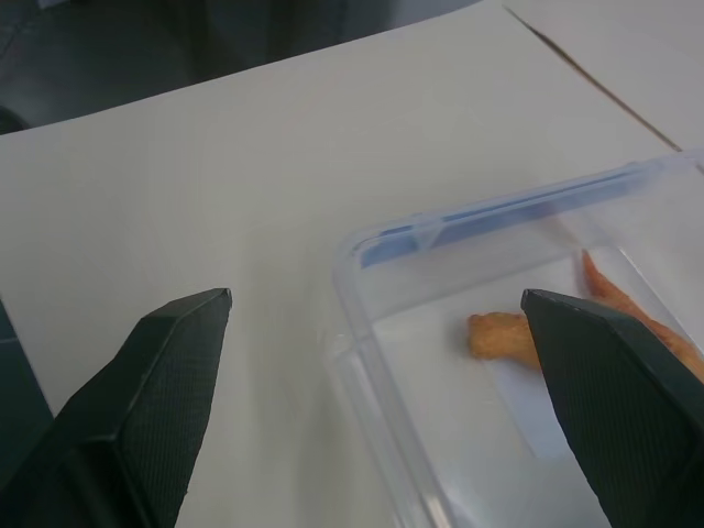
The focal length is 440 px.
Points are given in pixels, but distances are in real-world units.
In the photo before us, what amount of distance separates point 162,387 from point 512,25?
34.6cm

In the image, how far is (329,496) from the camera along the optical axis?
0.500 feet

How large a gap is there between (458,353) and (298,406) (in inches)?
2.75

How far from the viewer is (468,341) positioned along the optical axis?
0.18m

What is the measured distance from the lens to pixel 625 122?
28.0 cm

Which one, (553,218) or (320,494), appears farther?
(553,218)

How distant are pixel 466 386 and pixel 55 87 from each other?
101.5 centimetres

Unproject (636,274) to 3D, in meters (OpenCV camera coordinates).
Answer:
(0.146, 0.004, 0.220)

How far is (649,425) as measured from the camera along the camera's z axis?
6.1cm

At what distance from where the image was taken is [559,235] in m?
0.22

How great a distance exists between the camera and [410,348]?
0.594ft

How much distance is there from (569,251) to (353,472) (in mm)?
152

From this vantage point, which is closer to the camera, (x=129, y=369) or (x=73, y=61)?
(x=129, y=369)

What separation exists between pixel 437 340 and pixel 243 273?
3.41 inches

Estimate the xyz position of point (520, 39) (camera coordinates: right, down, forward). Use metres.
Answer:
(0.121, -0.162, 0.306)

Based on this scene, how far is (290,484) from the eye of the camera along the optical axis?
5.99 inches

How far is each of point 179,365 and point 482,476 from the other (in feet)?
0.45

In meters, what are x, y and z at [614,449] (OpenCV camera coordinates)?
(0.042, 0.029, 0.068)

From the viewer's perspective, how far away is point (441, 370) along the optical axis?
17.9 centimetres

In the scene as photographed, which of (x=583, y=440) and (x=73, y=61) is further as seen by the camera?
(x=73, y=61)

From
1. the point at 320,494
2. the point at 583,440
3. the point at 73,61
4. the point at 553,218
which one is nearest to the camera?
the point at 583,440

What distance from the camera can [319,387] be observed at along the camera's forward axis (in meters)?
0.17

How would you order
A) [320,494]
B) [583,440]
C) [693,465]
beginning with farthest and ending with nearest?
[320,494] → [583,440] → [693,465]
